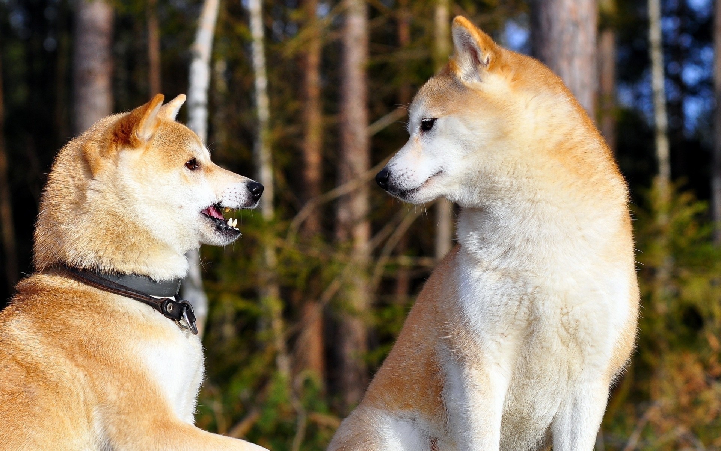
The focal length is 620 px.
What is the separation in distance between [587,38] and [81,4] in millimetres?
7618

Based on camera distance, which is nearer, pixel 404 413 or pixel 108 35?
pixel 404 413

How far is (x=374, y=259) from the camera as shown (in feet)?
29.1

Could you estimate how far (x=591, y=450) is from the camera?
2.69 m

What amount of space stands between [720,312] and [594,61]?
12.9 feet

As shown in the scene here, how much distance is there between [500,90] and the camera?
9.40ft

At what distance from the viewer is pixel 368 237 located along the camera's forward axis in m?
9.30

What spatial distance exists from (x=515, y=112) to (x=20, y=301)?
2405 millimetres

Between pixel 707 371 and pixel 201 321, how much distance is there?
566cm

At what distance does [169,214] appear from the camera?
297 cm

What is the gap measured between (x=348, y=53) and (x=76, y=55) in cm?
421

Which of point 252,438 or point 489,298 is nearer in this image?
point 489,298

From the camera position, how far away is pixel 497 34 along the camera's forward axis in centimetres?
1016

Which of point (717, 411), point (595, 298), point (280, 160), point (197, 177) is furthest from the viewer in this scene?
point (280, 160)

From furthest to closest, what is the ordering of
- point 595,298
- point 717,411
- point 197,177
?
1. point 717,411
2. point 197,177
3. point 595,298

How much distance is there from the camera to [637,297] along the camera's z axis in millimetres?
2812

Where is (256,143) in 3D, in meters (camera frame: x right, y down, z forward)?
(-1.43, -1.13, 8.58)

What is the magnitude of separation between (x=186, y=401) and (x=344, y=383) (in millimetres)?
6458

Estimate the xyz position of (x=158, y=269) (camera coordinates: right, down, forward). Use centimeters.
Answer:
(-95, 21, 292)

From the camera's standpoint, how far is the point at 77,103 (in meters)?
9.28

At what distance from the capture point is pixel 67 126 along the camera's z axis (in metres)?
15.2

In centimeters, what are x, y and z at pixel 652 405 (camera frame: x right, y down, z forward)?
(299, 184, 636)
